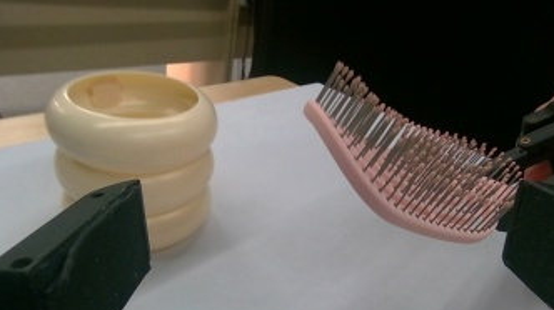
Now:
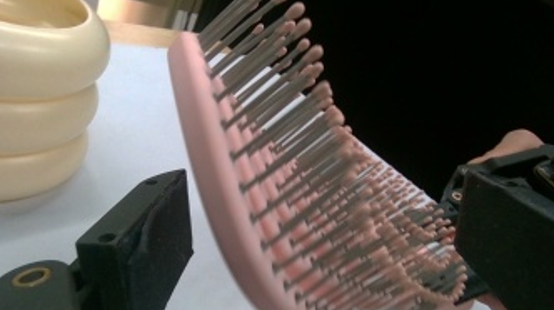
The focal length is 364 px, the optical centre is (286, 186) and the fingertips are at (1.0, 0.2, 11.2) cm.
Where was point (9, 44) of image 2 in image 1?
[151, 133]
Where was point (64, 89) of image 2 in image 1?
[190, 156]
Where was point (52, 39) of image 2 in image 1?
[180, 121]
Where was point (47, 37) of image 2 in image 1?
[176, 121]
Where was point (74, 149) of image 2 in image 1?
[203, 200]
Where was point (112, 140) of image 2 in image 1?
[222, 187]
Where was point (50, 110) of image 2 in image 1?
[183, 174]
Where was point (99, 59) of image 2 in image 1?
[211, 127]
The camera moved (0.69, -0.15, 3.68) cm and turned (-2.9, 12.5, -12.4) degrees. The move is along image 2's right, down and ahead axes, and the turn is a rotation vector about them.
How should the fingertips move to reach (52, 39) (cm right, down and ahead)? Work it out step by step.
Same point in image 1: (180, 121)
Lens distortion: small
Without the rotation = (180, 121) rotated by (2.9, -12.5, 12.4) degrees = (106, 62)
Disparity in x = 106 − 52 = 54 px
Pixels from centre = 106 − 286 = -180 px
Depth = (focal length × move right − pixels from centre × move ahead) ÷ disparity = (364 × 0.69 − (-180) × 3.68) ÷ 54 = (251.16 − (-662.4)) ÷ 54 = 913.56 ÷ 54 = 16.9 cm
Right of the camera ≈ -11.0 cm
Down from the camera ≈ -7.0 cm
Offset = (right, down, depth) − fingertips = (-11.0, -7.0, 16.9) − (1.0, 0.2, 11.2) = (-12.0, -7.2, 5.7) cm
Is that point where the fingertips would close? no
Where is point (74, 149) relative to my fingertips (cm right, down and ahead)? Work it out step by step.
Same point in image 1: (203, 200)
Lens distortion: small
Without the rotation = (203, 200) rotated by (2.9, -12.5, 12.4) degrees = (115, 153)
Disparity in x = 115 − 74 = 41 px
Pixels from centre = 115 − 286 = -171 px
Depth = (focal length × move right − pixels from centre × move ahead) ÷ disparity = (364 × 0.69 − (-171) × 3.68) ÷ 41 = (251.16 − (-629.28)) ÷ 41 = 880.44 ÷ 41 = 21.5 cm
Right of the camera ≈ -12.7 cm
Down from the camera ≈ -2.2 cm
Offset = (right, down, depth) − fingertips = (-12.7, -2.2, 21.5) − (1.0, 0.2, 11.2) = (-13.7, -2.4, 10.3) cm
Is that point where the fingertips would close? no
